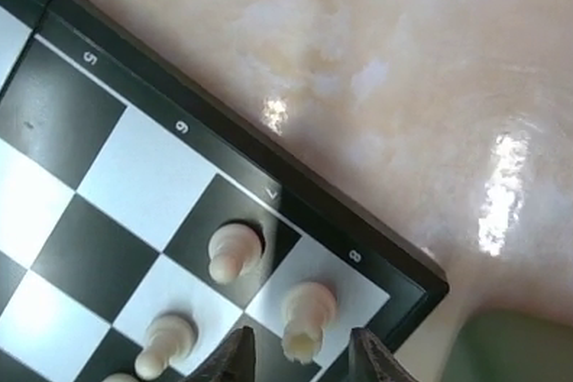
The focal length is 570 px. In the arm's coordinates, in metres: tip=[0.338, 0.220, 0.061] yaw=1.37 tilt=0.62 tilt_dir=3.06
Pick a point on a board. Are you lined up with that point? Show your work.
Board: at (48, 178)
Where the gripper would land, going straight down: (303, 335)
Gap right in the picture ≈ -0.079 m
Gap up in the picture ≈ 0.039 m
Picture right, in the arm's axes = (cos(yaw), sin(yaw)) = (cos(1.37), sin(1.37)) = (0.199, 0.980)
Picture up, in the arm's axes = (-sin(yaw), cos(yaw)) = (-0.980, 0.199)
Move = gap right * picture right + gap up * picture up = -0.079 * (0.199, 0.980) + 0.039 * (-0.980, 0.199) = (-0.054, -0.070) m
Target = tip + move = (0.338, 0.220) + (-0.054, -0.070) = (0.284, 0.150) m
Distance to move = sqrt((-0.054)^2 + (-0.070)^2) = 0.088 m
Lined up (within 0.02 m)? 0.088 >= 0.02, so no
